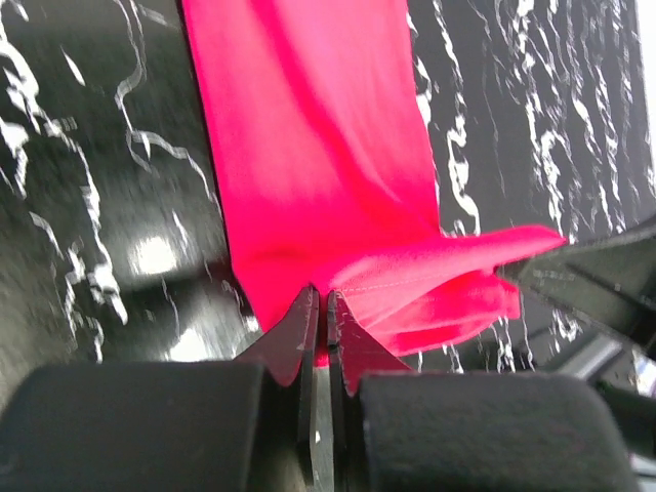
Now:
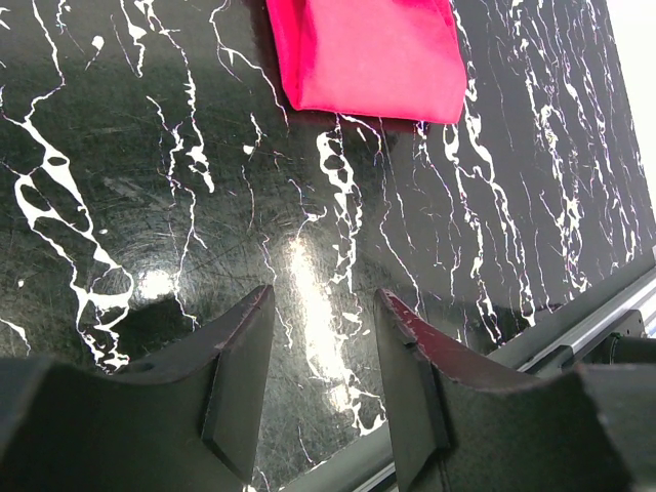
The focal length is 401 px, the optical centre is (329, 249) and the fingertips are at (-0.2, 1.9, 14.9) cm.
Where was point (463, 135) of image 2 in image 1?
[446, 189]
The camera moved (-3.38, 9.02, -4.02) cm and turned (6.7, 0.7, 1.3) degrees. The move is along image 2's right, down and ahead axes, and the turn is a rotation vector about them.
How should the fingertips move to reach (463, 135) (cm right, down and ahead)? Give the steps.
Same point in image 1: (446, 189)
Lens distortion: small
Corrected for the turn = (446, 189) rotated by (-6.7, -0.7, -1.3) degrees = (439, 234)
Parallax in y = 234 - 135 = 99 px
Pixels from centre = 234 - 249 = -15 px
Depth = (focal length * move down - pixels from centre * move ahead) / parallax = (401 * 9.02 - (-15) * (-4.02)) / 99 = (3617.02 - 60.3) / 99 = 3556.72 / 99 = 35.9 cm
Right of the camera = (x - centre x) * depth / focal length = (463 - 329) * 35.9 / 401 = 12.0 cm
Down from the camera = (y - centre y) * depth / focal length = (135 - 249) * 35.9 / 401 = -10.2 cm
From the fingertips = (right, down, depth) - fingertips = (12.0, -10.2, 35.9) - (-0.2, 1.9, 14.9) = (12.2, -12.1, 21.0) cm
If I closed now, would that point be between the fingertips? no
